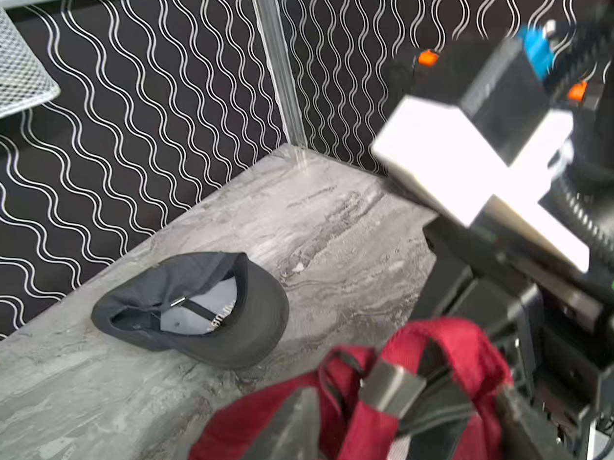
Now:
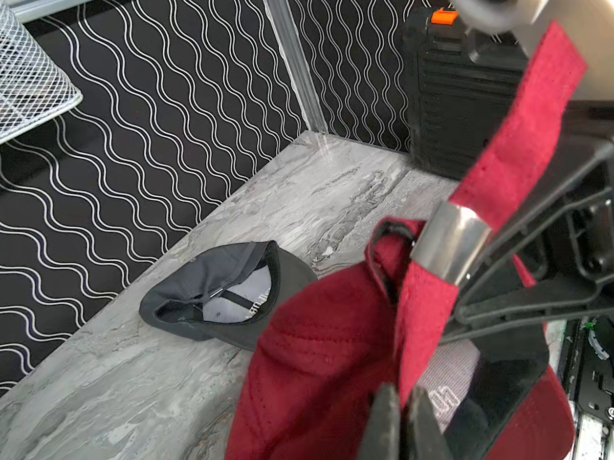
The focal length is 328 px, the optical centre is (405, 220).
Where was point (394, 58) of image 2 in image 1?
[380, 87]
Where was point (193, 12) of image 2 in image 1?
[184, 17]
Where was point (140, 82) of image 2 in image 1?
[120, 80]
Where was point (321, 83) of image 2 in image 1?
[306, 100]
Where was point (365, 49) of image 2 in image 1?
[353, 74]
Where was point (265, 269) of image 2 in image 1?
[231, 280]
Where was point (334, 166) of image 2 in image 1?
[311, 182]
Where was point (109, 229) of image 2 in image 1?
[65, 225]
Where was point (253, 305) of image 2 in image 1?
[216, 318]
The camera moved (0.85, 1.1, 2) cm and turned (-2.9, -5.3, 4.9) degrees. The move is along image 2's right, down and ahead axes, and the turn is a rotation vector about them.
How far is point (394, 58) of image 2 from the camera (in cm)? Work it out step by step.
In image 1: (380, 87)
Lens distortion: small, but non-square pixels can throw off triangulation
Depth ≈ 67.6 cm
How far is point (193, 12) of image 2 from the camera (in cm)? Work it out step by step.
In image 1: (184, 17)
Lens distortion: small, but non-square pixels can throw off triangulation
Depth ≈ 60.5 cm
